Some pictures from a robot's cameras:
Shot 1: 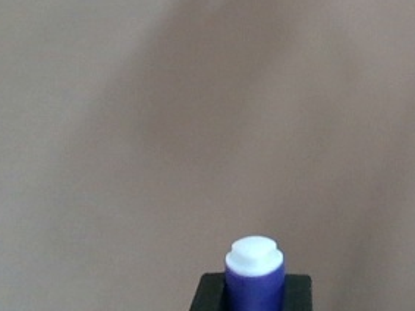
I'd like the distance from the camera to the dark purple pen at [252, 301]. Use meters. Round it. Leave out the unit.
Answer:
0.15
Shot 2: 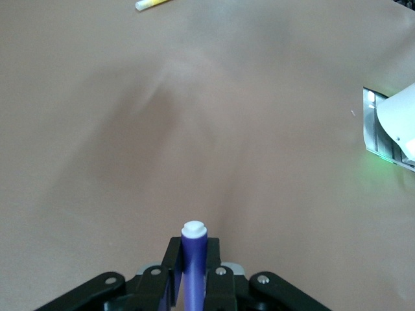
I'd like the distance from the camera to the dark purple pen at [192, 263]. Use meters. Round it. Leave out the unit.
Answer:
0.15
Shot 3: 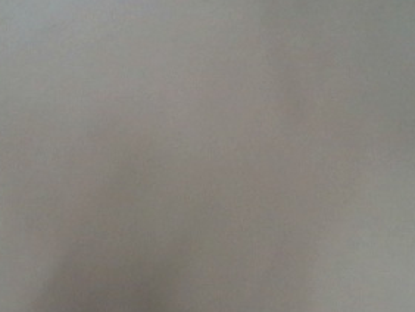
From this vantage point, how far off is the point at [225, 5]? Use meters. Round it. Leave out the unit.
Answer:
0.48
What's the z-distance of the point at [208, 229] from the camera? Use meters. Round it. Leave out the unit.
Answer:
0.41
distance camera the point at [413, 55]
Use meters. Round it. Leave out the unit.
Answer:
0.57
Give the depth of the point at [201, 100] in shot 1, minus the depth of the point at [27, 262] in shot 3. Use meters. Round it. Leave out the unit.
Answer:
0.05
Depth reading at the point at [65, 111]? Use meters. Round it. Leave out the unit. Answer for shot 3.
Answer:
0.39
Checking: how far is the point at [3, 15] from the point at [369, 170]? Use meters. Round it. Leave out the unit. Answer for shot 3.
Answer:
0.32
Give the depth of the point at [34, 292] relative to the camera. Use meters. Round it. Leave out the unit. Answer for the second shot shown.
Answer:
0.24
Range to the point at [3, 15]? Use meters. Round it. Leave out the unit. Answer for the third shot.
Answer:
0.39
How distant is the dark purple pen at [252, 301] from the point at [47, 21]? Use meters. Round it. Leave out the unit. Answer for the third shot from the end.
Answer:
0.30
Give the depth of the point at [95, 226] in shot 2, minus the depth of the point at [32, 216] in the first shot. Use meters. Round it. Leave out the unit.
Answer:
-0.09
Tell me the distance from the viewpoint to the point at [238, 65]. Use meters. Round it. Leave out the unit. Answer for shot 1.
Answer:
0.41
